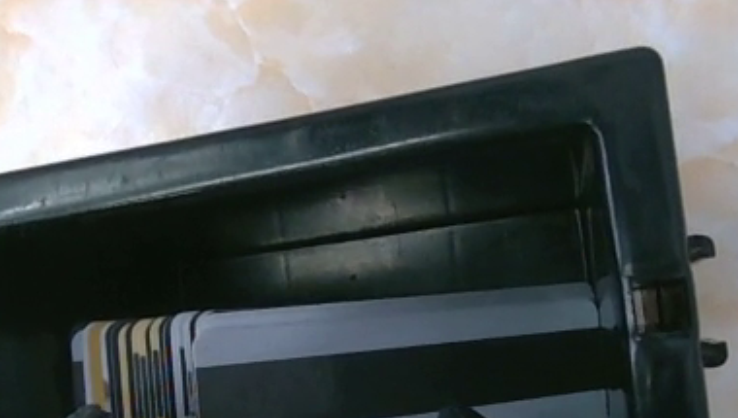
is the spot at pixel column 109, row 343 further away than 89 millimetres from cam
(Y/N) Y
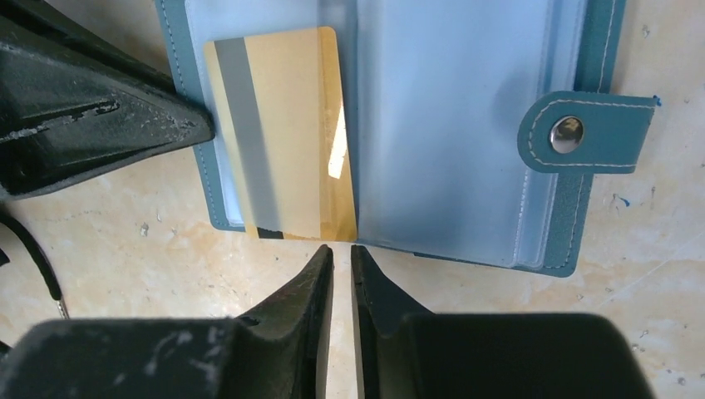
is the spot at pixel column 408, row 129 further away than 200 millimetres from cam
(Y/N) N
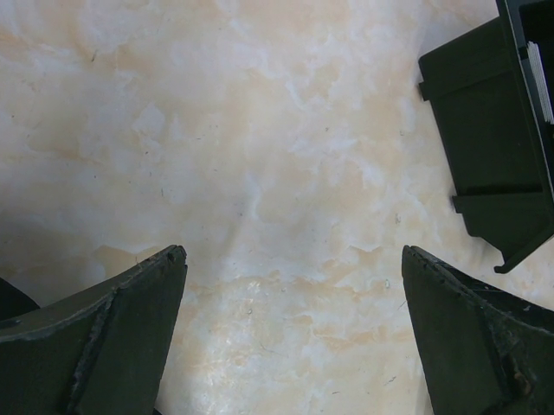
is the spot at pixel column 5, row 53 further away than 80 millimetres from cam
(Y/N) Y
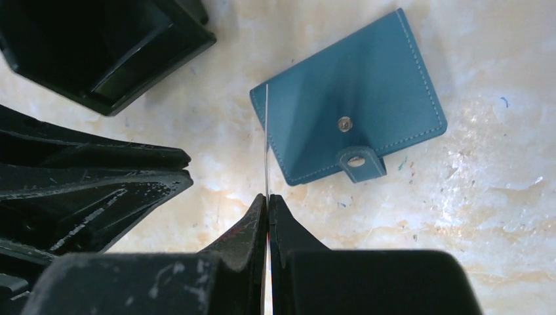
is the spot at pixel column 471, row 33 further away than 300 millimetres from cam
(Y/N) N
